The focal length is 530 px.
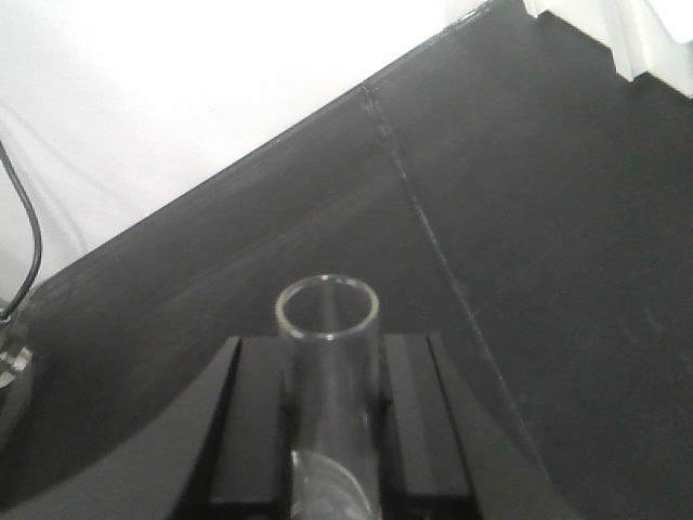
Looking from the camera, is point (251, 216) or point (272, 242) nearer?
point (272, 242)

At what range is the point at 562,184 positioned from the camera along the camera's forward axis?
325mm

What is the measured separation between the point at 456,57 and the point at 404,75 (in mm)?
55

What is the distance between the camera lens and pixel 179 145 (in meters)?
0.56

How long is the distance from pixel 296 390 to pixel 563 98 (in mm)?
354

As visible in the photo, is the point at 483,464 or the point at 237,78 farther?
the point at 237,78

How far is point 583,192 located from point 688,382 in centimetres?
12.8

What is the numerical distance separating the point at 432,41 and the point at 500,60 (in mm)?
93

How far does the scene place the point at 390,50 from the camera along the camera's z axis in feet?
1.73

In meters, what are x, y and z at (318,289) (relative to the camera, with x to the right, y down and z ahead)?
(-0.003, 0.010, 0.105)

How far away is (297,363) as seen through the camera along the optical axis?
0.09m

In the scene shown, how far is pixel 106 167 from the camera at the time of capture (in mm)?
563

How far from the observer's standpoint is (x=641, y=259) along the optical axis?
26.5 centimetres

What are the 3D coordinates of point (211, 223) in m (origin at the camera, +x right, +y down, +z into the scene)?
(-0.126, -0.016, 0.554)

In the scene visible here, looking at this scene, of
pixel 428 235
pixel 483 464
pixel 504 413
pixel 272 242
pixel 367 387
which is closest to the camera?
pixel 483 464

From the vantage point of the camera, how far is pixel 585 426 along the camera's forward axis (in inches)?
9.00

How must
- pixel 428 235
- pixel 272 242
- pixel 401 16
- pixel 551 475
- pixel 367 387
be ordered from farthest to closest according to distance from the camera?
pixel 401 16 > pixel 272 242 > pixel 428 235 > pixel 551 475 > pixel 367 387

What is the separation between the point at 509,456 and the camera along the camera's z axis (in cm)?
7.7

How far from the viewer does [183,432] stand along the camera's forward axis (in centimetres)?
7.8

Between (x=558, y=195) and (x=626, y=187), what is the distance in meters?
0.04

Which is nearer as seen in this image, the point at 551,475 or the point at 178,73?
the point at 551,475

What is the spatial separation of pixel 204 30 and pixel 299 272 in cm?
25.1

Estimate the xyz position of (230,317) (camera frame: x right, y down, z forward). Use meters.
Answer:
(-0.081, 0.062, 0.423)
